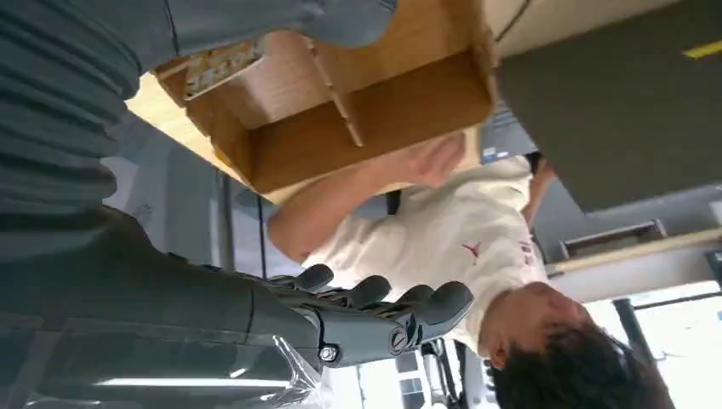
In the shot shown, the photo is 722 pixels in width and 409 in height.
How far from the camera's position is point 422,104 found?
10.48 inches

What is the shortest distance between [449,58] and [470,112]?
2.03 inches

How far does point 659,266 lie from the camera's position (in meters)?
2.310

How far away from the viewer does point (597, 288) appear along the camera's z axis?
8.066 feet

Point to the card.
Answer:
(223,67)

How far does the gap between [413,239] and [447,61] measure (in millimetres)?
548

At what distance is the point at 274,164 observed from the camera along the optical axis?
0.960 ft

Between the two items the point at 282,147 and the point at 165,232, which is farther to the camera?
the point at 165,232

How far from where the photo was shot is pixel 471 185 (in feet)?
2.736

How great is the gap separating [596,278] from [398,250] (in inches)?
90.52

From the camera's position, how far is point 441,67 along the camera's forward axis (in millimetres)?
273

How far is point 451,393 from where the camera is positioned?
1.776m

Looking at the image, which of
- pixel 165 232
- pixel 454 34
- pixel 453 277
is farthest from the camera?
pixel 165 232

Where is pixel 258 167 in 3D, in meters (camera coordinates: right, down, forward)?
(-0.083, -0.032, 0.297)

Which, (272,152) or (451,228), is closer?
(272,152)

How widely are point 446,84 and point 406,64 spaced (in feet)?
0.116

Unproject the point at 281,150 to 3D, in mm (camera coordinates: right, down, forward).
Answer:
(-64, -45, 295)

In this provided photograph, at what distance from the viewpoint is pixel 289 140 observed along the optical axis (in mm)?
296
